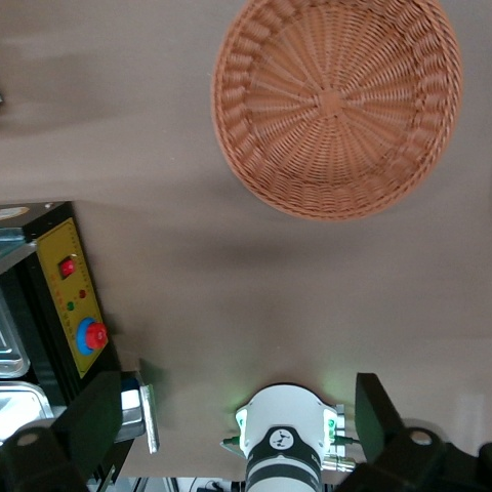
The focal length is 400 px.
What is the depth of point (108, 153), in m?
0.57
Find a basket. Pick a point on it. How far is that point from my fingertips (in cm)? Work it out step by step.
Where the fingertips would meet: pixel (241, 378), depth ≈ 16.3 cm
Basket: pixel (335, 92), depth ≈ 50.3 cm
Forward = object depth - fingertip depth = 50.3 - 16.3 = 34.0 cm
Right of the fingertips ≈ 9.4 cm
Down from the fingertips ≈ -25.4 cm
Straight-line distance = √(forward² + right² + down²) = √(34.0² + 9.4² + (-25.4)²) = 43.5 cm
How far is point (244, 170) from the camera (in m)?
0.52
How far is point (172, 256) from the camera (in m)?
0.64
